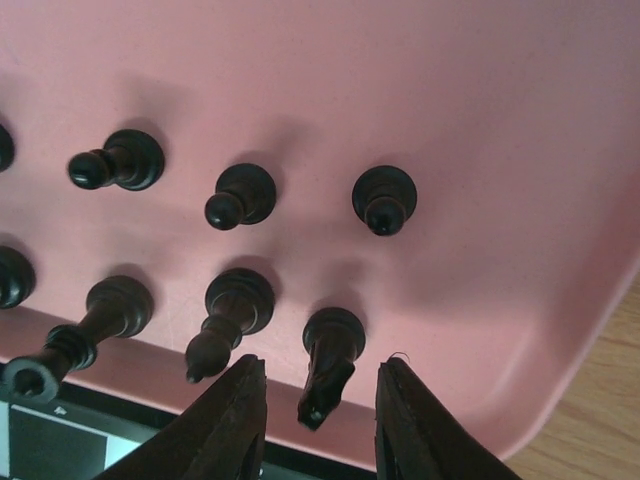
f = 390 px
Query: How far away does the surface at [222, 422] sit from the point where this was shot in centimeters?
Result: 6.2
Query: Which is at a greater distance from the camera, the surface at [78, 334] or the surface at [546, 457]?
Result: surface at [546, 457]
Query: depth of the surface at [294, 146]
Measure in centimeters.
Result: 9.8
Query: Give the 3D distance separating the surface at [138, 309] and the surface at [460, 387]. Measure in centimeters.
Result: 9.8
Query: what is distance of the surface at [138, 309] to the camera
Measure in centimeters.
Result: 11.3
